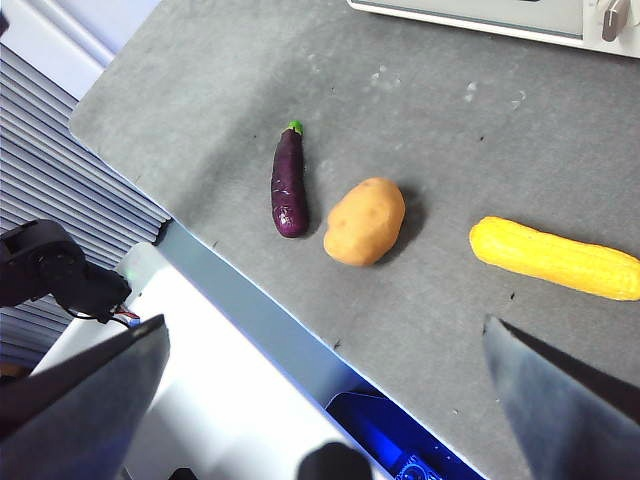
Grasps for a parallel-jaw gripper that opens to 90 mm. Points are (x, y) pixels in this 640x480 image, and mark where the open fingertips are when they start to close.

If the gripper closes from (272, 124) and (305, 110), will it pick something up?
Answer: No

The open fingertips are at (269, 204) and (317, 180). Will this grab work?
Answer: Yes

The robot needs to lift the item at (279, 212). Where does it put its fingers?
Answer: [[267, 187], [320, 169]]

